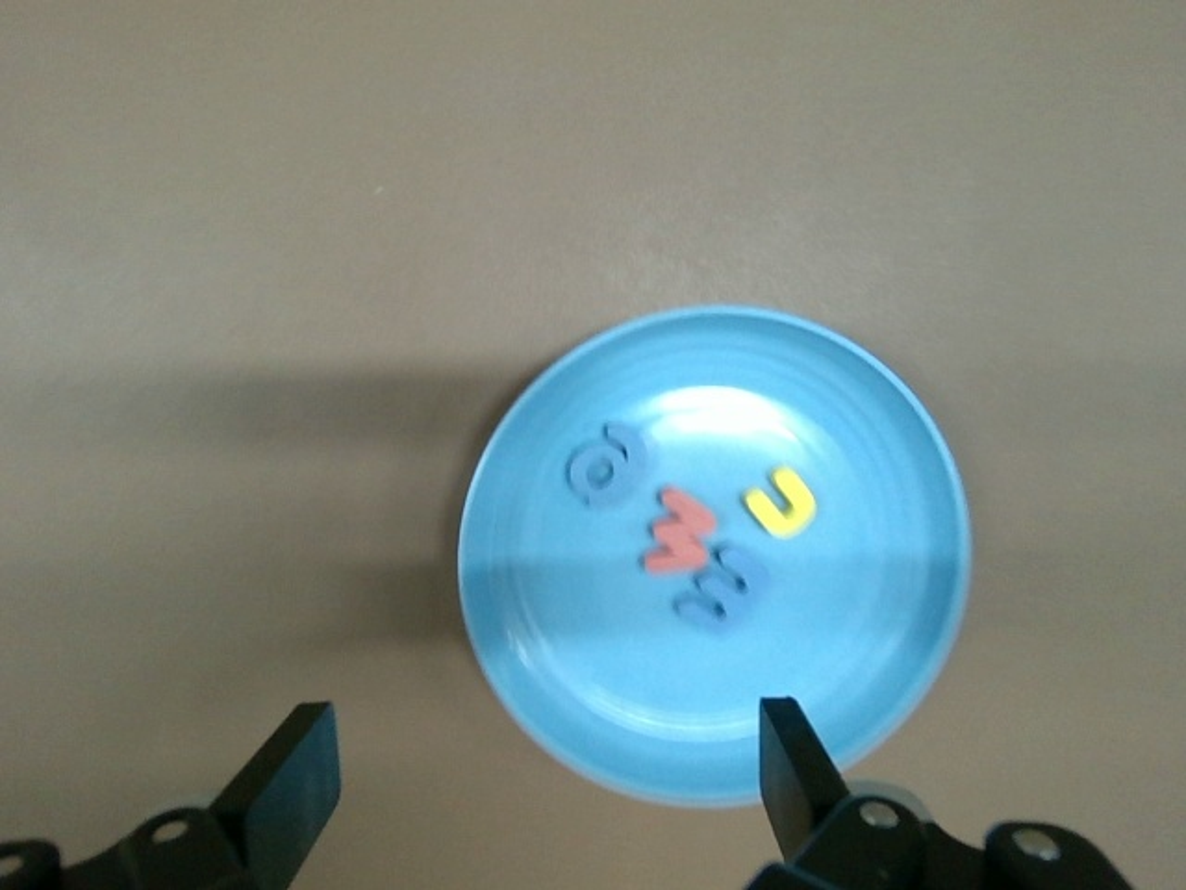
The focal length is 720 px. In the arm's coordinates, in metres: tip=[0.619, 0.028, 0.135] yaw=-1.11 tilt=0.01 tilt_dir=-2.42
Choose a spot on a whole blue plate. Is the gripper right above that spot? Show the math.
Whole blue plate: at (555, 610)
Going straight down, the gripper lands at: (567, 556)
Error right in the picture ≈ -0.006 m
Error up in the picture ≈ -0.023 m
Picture right, in the arm's axes = (cos(yaw), sin(yaw)) = (cos(-1.11), sin(-1.11)) = (0.445, -0.896)
Picture up, in the arm's axes = (-sin(yaw), cos(yaw)) = (0.896, 0.445)
Move = error right · picture right + error up · picture up = -0.006 · (0.445, -0.896) + (-0.023) · (0.896, 0.445) = (-0.023, -0.005) m
Target = tip + move = (0.619, 0.028) + (-0.023, -0.005) = (0.596, 0.023) m
Distance to move = √((-0.023)² + (-0.005)²) = 0.024 m
Lined up (within 0.02 m)? 0.024 ≥ 0.02, so no
